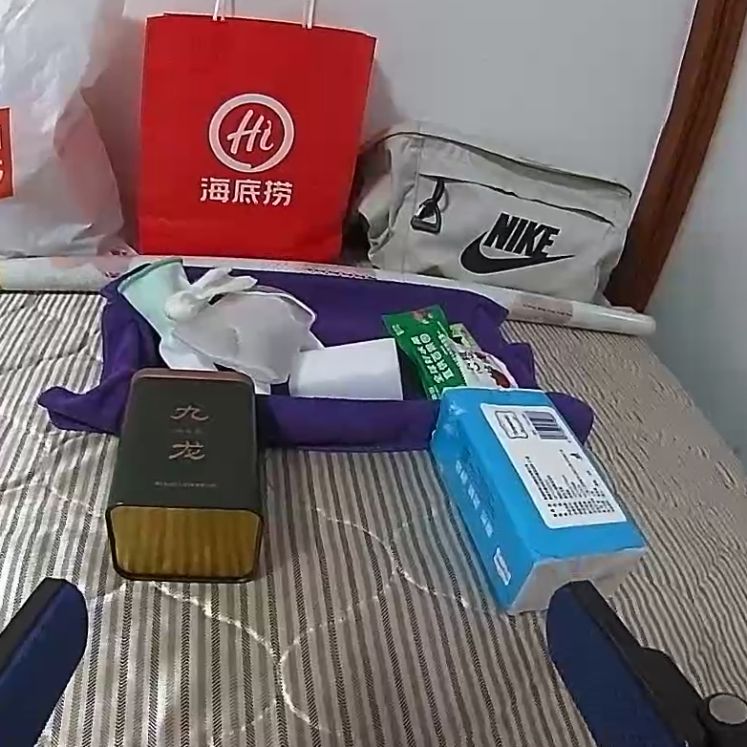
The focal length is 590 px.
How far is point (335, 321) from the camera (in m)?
0.56
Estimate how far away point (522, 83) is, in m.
0.64
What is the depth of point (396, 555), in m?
0.36
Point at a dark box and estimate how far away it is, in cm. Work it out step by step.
Pixel: (185, 493)
Edges: (114, 473), (260, 476)
Apparent size = sqrt((260 - 114)**2 + (476 - 473)**2) = 146 px
Physical size ~ 7.7 cm
Distance from the camera = focal length * physical size / apparent size = 590 * 7.7 / 146 = 31.1 cm
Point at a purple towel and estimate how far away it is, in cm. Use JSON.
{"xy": [351, 308], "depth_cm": 56.9}
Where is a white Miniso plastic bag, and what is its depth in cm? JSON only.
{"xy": [0, 161], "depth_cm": 45.1}
